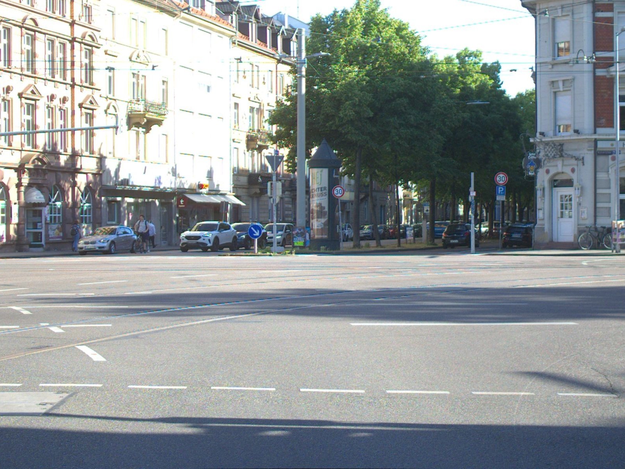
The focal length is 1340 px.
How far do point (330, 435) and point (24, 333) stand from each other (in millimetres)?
7408

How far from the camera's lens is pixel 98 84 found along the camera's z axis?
7437cm

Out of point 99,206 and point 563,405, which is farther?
point 99,206

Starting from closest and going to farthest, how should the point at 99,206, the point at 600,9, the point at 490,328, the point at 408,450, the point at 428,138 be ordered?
the point at 408,450 < the point at 490,328 < the point at 600,9 < the point at 428,138 < the point at 99,206

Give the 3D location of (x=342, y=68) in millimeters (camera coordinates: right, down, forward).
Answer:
(1514, -8346, 67656)

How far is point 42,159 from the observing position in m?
67.7

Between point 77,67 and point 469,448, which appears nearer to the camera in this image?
point 469,448

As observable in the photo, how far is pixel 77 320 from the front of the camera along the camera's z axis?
1725 cm

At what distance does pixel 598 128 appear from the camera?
5770 centimetres

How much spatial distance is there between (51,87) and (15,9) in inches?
191

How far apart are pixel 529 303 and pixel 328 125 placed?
49.0 metres

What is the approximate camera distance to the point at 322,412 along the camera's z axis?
391 inches

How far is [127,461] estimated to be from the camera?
7.92 meters

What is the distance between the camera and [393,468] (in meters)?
7.81

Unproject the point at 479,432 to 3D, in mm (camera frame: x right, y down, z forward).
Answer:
(1125, 1330, 9057)

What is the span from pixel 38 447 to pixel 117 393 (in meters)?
2.40

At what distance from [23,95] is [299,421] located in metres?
59.8

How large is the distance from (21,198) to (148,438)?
197ft

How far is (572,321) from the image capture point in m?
17.8

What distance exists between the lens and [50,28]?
2729 inches

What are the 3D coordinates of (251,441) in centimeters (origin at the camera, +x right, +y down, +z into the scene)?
(-39, 131, 858)

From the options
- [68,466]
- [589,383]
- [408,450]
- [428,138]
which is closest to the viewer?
[68,466]

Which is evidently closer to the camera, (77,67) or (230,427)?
(230,427)
